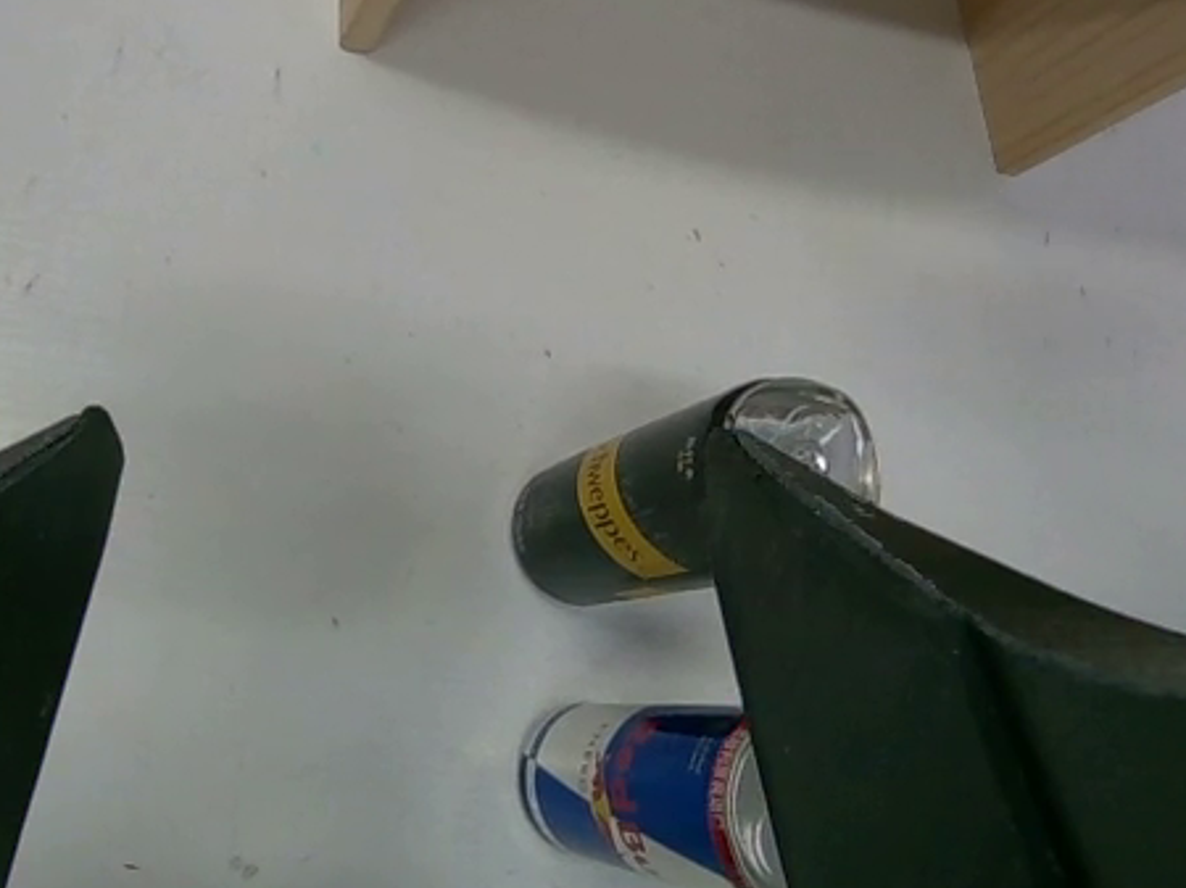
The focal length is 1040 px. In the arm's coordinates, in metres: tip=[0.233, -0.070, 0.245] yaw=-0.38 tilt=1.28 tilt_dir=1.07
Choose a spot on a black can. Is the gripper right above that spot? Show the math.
Black can: pixel (604, 528)
Going straight down, the gripper lands at: (175, 605)
Offset right in the picture: about 0.123 m
Offset up in the picture: about 0.022 m
Picture right, in the arm's axes = (cos(yaw), sin(yaw)) = (cos(-0.38), sin(-0.38)) = (0.929, -0.371)
Picture up, in the arm's axes = (-sin(yaw), cos(yaw)) = (0.371, 0.929)
Move = offset right * picture right + offset up * picture up = 0.123 * (0.929, -0.371) + 0.022 * (0.371, 0.929) = (0.122, -0.025) m
Goal = tip + move = (0.233, -0.070) + (0.122, -0.025) = (0.355, -0.095) m
Distance to move = sqrt(0.122^2 + (-0.025)^2) = 0.125 m
Lined up (within 0.02 m)? 0.125 >= 0.02, so no
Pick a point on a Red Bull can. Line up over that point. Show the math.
Red Bull can: pixel (652, 791)
Going straight down, the gripper lands at: (175, 605)
Offset right in the picture: about 0.128 m
Offset up in the picture: about -0.056 m
Picture right, in the arm's axes = (cos(yaw), sin(yaw)) = (cos(-0.38), sin(-0.38)) = (0.929, -0.371)
Picture up, in the arm's axes = (-sin(yaw), cos(yaw)) = (0.371, 0.929)
Move = offset right * picture right + offset up * picture up = 0.128 * (0.929, -0.371) + (-0.056) * (0.371, 0.929) = (0.098, -0.100) m
Goal = tip + move = (0.233, -0.070) + (0.098, -0.100) = (0.331, -0.170) m
Distance to move = sqrt(0.098^2 + (-0.100)^2) = 0.140 m
Lined up already (within 0.02 m)? 0.140 >= 0.02, so no
